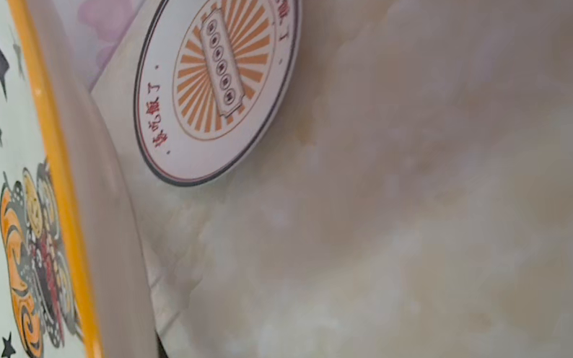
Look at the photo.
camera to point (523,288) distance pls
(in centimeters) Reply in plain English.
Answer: 23.3 cm, roughly.
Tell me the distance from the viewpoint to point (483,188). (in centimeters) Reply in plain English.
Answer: 24.9 cm.
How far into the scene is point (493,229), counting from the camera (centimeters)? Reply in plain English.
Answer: Maybe 24.3 cm.
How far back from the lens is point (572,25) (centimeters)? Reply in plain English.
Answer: It's about 24.1 cm away.
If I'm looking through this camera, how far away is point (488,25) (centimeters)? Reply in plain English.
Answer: About 26.1 cm.
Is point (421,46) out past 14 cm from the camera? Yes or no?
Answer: yes
